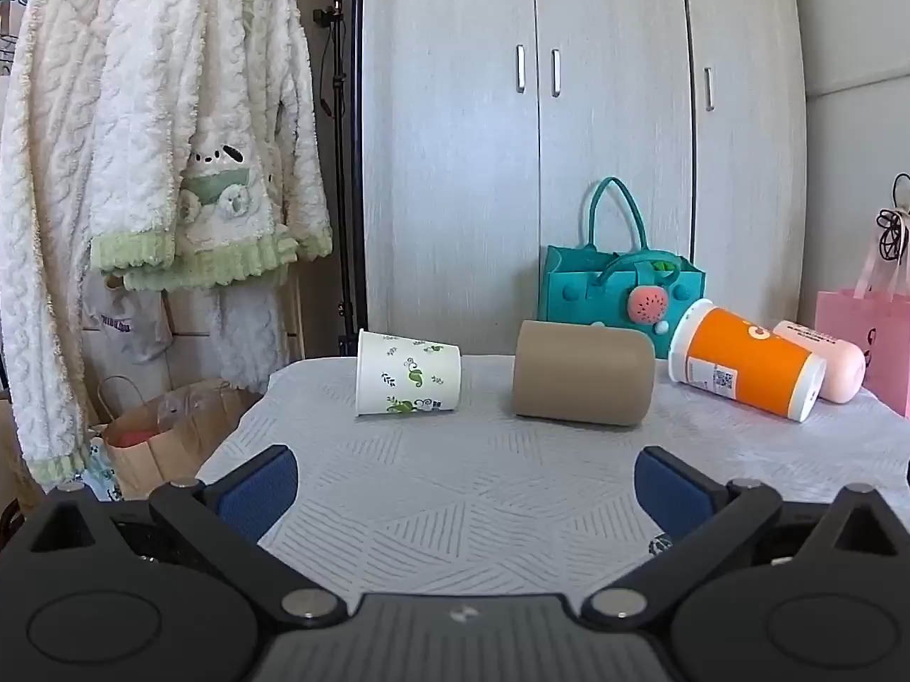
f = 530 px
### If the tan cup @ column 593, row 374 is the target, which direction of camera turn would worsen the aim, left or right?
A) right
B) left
B) left

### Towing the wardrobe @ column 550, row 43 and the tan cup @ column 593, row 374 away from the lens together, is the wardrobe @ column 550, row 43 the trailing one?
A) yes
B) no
B) no

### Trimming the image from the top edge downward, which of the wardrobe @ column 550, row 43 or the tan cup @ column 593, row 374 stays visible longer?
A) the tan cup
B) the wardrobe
A) the tan cup

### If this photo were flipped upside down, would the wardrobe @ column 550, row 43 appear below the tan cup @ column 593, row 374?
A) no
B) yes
B) yes

